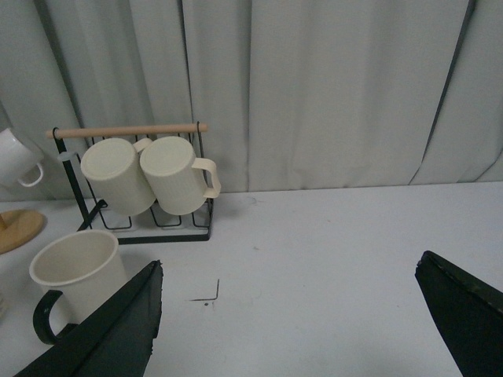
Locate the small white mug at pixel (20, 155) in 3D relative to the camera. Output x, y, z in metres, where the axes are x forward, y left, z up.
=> (0.482, 0.361, 0.058)
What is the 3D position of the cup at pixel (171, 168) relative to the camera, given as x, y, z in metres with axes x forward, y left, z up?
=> (0.418, 0.107, 0.032)
